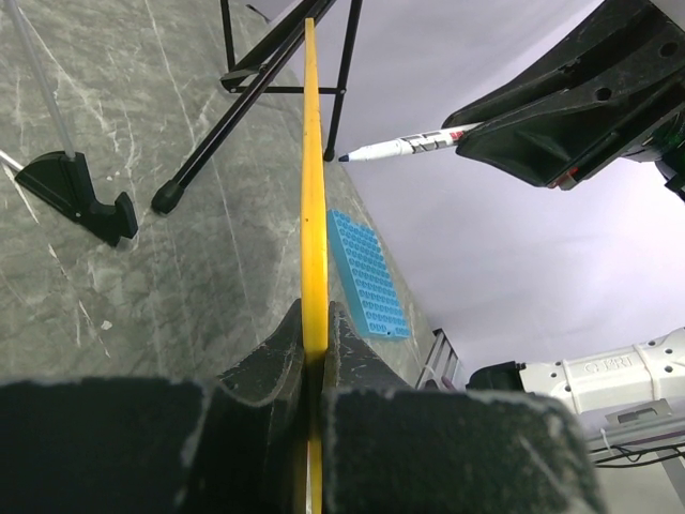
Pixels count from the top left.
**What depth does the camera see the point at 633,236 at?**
69.4 centimetres, roughly.

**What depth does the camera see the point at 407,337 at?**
63.1 centimetres, roughly.

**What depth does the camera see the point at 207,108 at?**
48.5 centimetres, roughly.

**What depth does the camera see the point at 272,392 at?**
7.1 centimetres, roughly.

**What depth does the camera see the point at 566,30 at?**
66.5 centimetres, roughly.

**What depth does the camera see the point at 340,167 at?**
78.9 centimetres, roughly.

